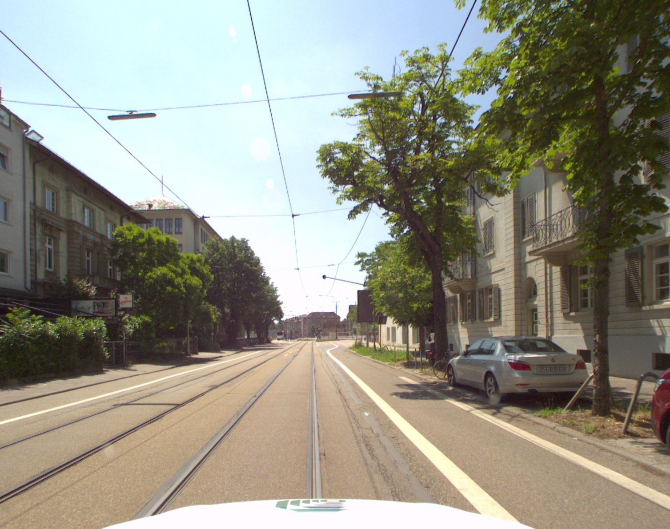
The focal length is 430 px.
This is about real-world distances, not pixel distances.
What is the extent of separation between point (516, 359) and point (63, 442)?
8.55m

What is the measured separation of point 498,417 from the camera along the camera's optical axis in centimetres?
804

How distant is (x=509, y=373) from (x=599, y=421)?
2.25m

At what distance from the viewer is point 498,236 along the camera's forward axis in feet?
71.6

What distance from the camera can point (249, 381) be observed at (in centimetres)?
1454

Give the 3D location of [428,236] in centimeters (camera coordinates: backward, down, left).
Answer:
(-1545, -85, -316)

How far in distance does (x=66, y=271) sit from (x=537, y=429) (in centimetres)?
3109

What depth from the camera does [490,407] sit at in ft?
30.1

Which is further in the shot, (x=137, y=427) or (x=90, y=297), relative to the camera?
(x=90, y=297)

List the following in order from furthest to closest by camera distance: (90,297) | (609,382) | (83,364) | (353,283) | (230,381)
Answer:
(353,283) → (90,297) → (83,364) → (230,381) → (609,382)

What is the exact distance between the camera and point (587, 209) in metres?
7.54

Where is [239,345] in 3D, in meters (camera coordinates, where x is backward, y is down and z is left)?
(-60.11, 11.50, 13.87)

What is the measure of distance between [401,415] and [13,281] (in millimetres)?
24683

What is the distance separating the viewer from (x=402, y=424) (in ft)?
23.7

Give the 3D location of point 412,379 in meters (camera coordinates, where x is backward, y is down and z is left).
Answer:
(-14.78, 3.99, -2.65)

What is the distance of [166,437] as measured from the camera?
241 inches

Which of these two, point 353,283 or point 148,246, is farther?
point 353,283

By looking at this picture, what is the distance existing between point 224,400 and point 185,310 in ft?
73.7

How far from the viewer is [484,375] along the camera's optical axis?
399 inches

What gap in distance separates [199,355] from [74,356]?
19.8 m

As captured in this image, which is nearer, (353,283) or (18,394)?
(18,394)

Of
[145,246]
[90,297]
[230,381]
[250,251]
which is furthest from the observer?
[250,251]

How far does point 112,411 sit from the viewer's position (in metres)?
8.58
